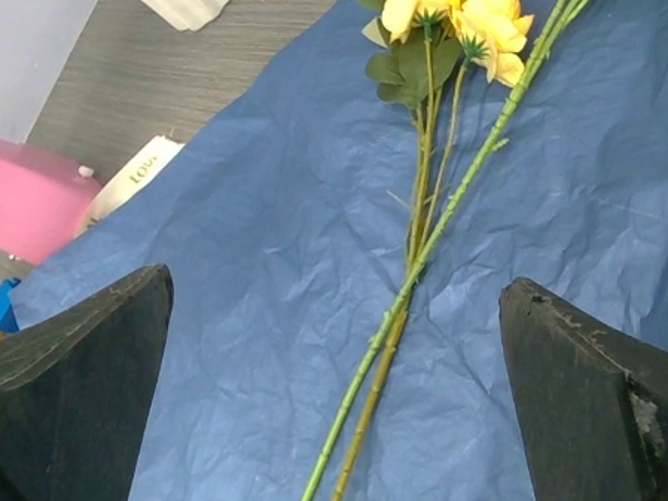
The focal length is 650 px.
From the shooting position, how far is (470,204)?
39.0 cm

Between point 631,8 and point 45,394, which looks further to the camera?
point 631,8

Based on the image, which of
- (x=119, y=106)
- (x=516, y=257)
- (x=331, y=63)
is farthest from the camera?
(x=119, y=106)

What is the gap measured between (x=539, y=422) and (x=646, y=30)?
31.5 cm

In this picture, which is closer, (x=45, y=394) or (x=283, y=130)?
(x=45, y=394)

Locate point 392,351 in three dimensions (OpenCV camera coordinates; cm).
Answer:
(3.5, 6.0, 38.8)

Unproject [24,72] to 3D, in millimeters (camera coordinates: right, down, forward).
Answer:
(-382, -221, 785)

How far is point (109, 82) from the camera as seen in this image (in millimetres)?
671

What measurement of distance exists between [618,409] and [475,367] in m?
0.276

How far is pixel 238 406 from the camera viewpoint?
0.435 meters

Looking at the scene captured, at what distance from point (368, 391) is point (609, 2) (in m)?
0.278

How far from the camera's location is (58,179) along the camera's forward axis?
0.565 meters

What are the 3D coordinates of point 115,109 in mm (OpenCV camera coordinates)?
(-221, -143, 646)

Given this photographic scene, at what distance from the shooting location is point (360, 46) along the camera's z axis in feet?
1.583

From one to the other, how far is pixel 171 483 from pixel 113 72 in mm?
435

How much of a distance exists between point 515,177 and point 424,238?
2.58 inches

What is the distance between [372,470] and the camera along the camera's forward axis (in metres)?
0.374

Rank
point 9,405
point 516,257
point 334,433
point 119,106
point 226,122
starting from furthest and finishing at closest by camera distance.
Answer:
point 119,106 > point 226,122 > point 334,433 > point 516,257 > point 9,405

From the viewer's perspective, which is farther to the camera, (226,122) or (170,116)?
(170,116)

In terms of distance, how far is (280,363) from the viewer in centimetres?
43.0

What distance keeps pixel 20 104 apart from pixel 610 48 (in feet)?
2.300

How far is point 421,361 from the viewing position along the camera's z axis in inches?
14.89

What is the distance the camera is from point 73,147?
2.184 feet
